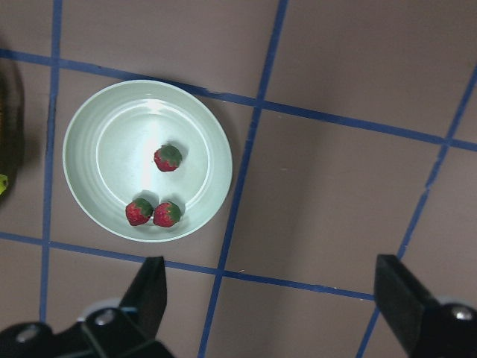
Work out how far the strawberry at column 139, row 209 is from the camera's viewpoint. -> 42.7 centimeters
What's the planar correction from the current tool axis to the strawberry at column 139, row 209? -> left by 14.5 centimeters, down by 5.4 centimeters
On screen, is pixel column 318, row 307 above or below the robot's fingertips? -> below
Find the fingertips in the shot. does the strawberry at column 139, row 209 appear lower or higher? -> higher
